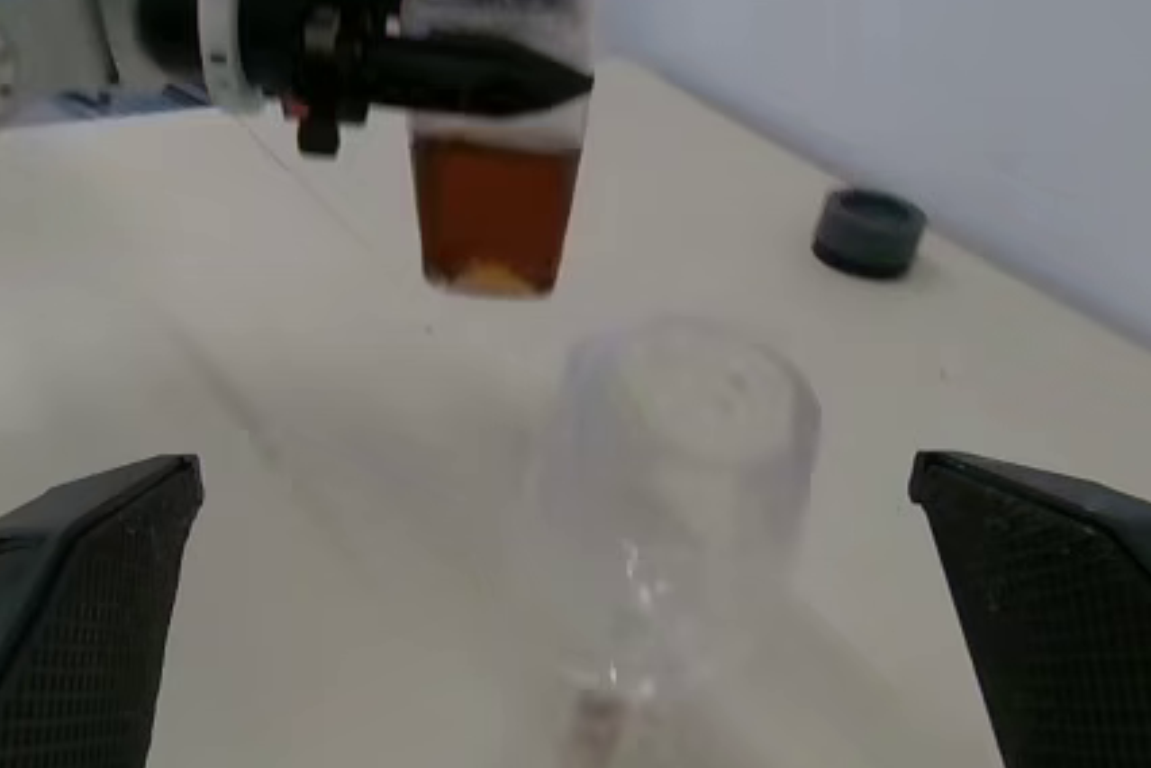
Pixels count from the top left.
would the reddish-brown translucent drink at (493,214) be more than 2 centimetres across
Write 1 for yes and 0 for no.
1
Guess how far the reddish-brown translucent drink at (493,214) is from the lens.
I'd estimate 0.368 metres.
